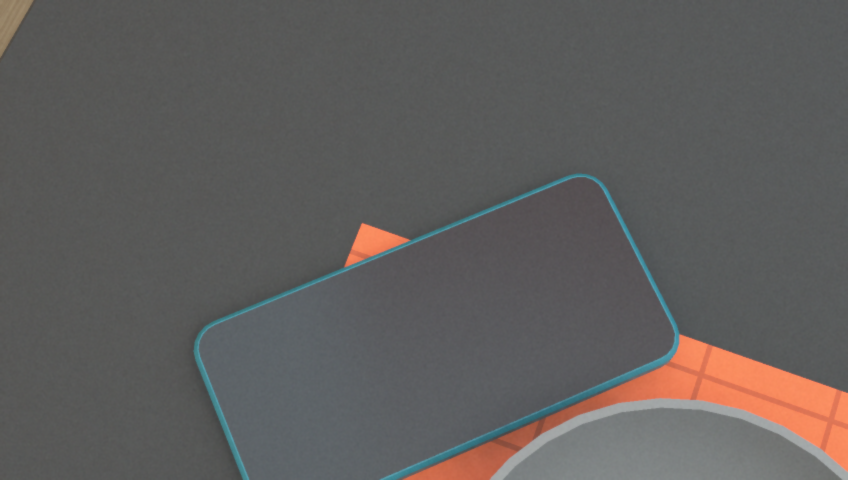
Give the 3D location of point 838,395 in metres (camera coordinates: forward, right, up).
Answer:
(0.531, 0.146, -0.055)

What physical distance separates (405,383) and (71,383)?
0.118 m

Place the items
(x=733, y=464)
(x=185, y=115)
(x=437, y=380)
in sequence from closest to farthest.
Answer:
1. (x=733, y=464)
2. (x=437, y=380)
3. (x=185, y=115)

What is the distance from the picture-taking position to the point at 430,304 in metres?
0.533

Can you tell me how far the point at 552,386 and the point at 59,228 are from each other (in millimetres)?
188

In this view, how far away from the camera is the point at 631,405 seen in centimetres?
47.1

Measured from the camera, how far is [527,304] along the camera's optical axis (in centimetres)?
53.3

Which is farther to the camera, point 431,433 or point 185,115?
point 185,115

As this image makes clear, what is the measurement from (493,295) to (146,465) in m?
0.134

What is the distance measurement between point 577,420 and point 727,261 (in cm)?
11.1

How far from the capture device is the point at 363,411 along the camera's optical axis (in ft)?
1.706

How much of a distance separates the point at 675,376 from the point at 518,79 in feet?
0.417

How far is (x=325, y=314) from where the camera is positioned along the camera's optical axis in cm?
53.1

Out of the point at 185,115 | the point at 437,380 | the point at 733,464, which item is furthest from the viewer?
the point at 185,115

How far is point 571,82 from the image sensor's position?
571 mm

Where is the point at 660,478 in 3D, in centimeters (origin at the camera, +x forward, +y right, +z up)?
(50.0, 7.8, -7.9)

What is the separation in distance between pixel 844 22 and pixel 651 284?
0.135 m

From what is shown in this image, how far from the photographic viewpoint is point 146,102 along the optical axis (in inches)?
22.37

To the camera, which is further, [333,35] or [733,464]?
[333,35]

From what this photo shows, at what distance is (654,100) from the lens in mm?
569

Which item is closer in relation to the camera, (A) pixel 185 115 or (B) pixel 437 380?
(B) pixel 437 380

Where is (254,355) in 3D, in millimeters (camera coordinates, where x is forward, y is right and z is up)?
(526, -59, -40)

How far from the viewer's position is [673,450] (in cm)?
49.3
